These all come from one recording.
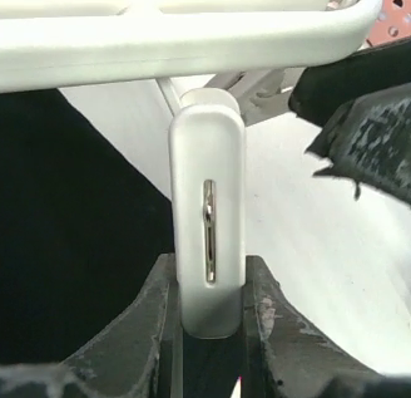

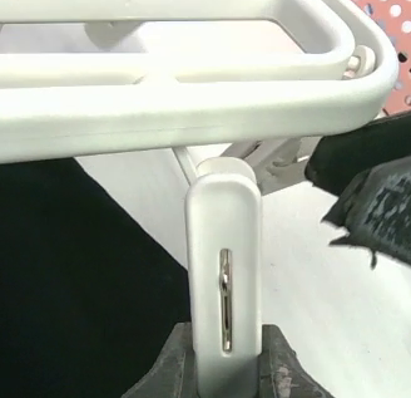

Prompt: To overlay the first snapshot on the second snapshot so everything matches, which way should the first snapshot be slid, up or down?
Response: down

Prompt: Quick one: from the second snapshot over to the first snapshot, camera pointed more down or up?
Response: down

